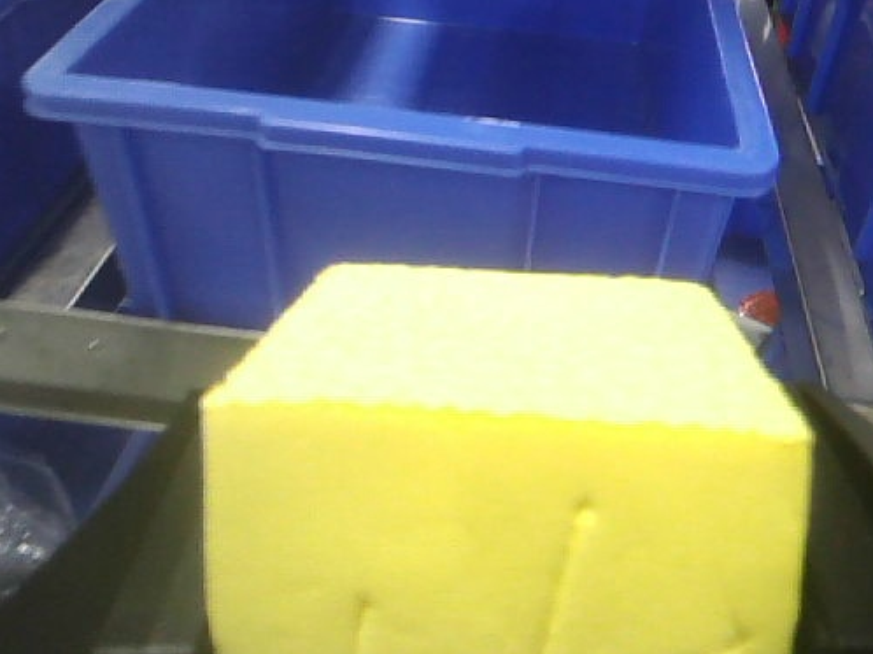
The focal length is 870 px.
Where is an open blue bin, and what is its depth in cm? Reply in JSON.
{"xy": [404, 139], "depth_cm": 40.4}
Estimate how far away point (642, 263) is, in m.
0.457
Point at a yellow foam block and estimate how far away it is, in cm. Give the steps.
Position in the image: (507, 433)
Endpoints: (204, 461), (810, 461)
Size in the image = 810 - 204 = 606 px
Actual size: about 5.4 cm
Distance from the camera = focal length * actual size / size in the image = 870 * 5.4 / 606 = 7.8 cm
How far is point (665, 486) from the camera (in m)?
0.078
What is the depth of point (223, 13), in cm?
60.0
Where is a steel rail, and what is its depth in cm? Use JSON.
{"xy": [46, 344], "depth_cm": 50.6}
